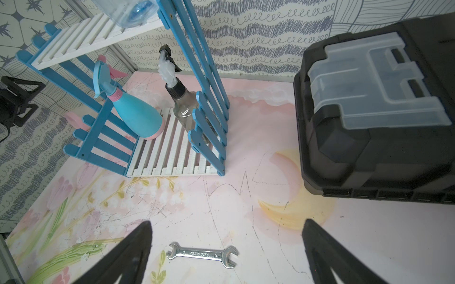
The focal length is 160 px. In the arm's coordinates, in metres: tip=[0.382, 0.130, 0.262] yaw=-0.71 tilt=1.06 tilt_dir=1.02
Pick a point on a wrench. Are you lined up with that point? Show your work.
Wrench: pixel (220, 255)
Going straight down, the gripper lands at: (262, 243)
Error right in the picture ≈ -0.081 m
Error up in the picture ≈ -0.019 m
Picture right, in the arm's axes = (cos(yaw), sin(yaw)) = (cos(-0.71), sin(-0.71)) = (0.758, -0.652)
Picture up, in the arm's axes = (-sin(yaw), cos(yaw)) = (0.652, 0.758)
Move = error right * picture right + error up * picture up = -0.081 * (0.758, -0.652) + (-0.019) * (0.652, 0.758) = (-0.074, 0.038) m
Target = tip + move = (0.382, 0.130) + (-0.074, 0.038) = (0.308, 0.168) m
Length of the move = sqrt((-0.074)^2 + 0.038^2) = 0.083 m
Lined up (within 0.02 m)? 0.083 >= 0.02, so no
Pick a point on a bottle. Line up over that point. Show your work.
Bottle: pixel (143, 118)
Going straight down, the gripper lands at: (262, 243)
Error right in the picture ≈ -0.271 m
Error up in the picture ≈ 0.258 m
Picture right, in the arm's axes = (cos(yaw), sin(yaw)) = (cos(-0.71), sin(-0.71)) = (0.758, -0.652)
Picture up, in the arm's axes = (-sin(yaw), cos(yaw)) = (0.652, 0.758)
Move = error right * picture right + error up * picture up = -0.271 * (0.758, -0.652) + 0.258 * (0.652, 0.758) = (-0.037, 0.372) m
Target = tip + move = (0.382, 0.130) + (-0.037, 0.372) = (0.345, 0.502) m
Length of the move = sqrt((-0.037)^2 + 0.372^2) = 0.374 m
Lined up already (within 0.02 m)? 0.374 >= 0.02, so no
